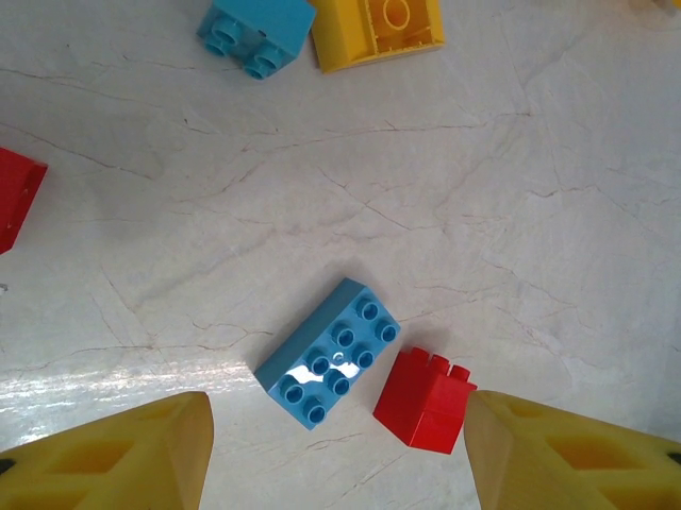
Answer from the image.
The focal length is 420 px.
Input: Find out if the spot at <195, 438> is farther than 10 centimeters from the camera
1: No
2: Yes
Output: 1
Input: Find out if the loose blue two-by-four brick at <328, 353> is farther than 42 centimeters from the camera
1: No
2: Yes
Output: 1
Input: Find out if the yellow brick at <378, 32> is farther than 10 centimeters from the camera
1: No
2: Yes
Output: 2
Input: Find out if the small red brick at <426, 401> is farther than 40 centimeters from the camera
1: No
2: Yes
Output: 1
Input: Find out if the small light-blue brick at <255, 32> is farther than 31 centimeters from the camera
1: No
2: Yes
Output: 1
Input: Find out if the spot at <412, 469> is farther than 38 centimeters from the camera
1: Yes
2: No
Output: 2
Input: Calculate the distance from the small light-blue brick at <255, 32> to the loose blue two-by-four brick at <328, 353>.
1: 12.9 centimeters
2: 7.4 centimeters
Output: 1
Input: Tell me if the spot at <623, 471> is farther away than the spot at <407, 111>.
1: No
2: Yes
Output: 1
